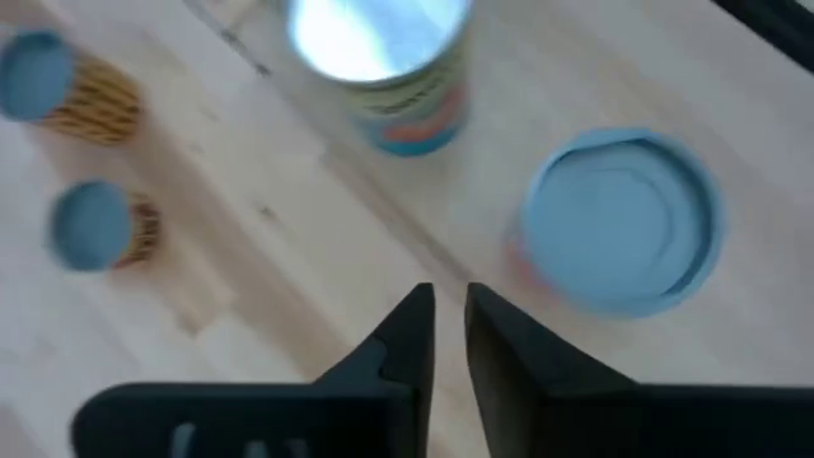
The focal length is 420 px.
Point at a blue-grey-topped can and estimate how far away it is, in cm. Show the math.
Location: (625, 215)
Endpoints: (543, 168), (706, 277)
Apparent span = sqrt((706 - 543)**2 + (277 - 168)**2) = 196 px
Physical span ~ 6.3 cm
Distance from the camera = focal length * physical span / apparent span = 420 * 6.3 / 196 = 13.5 cm
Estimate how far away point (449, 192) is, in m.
0.236
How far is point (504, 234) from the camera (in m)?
0.229
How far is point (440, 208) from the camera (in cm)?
23.6
